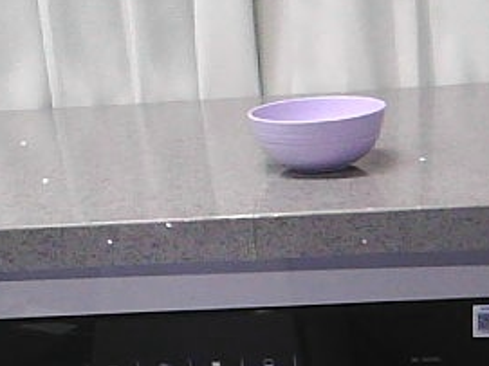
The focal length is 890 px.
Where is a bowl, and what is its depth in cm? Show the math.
Position in the image: (313, 134)
Opposite edges: (255, 134), (378, 134)
Size in the image = 378 - 255 = 123 px
True size ≈ 11.3 cm
Depth = focal length · true size / size in the image = 890 · 11.3 / 123 = 81.8 cm
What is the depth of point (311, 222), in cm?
72.6
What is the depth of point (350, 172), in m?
0.845
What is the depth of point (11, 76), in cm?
137.0
